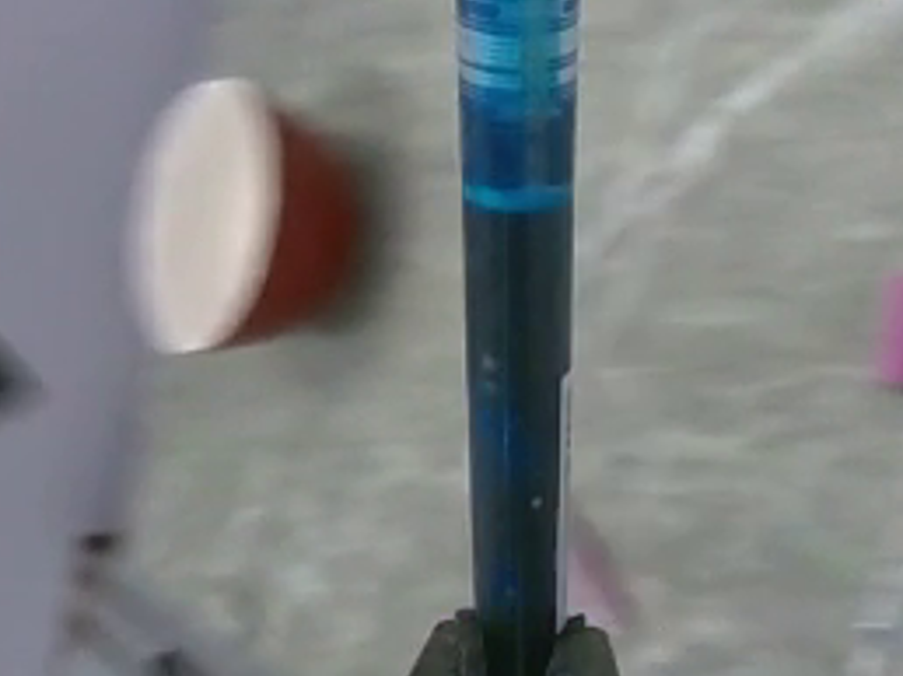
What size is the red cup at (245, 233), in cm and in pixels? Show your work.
Physical size: about 11.0 cm
Opposite edges: (245, 82), (245, 341)
Apparent size = 341 - 82 = 259 px
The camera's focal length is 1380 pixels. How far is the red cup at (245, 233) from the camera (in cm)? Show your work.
Depth = focal length * physical size / apparent size = 1380 * 11.0 / 259 = 58.6 cm
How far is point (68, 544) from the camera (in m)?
0.790
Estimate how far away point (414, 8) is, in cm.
59.0
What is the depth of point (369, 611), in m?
0.586
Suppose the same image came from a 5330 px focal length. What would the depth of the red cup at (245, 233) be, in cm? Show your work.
Depth = focal length * physical size / apparent size = 5330 * 11.0 / 259 = 226.4 cm
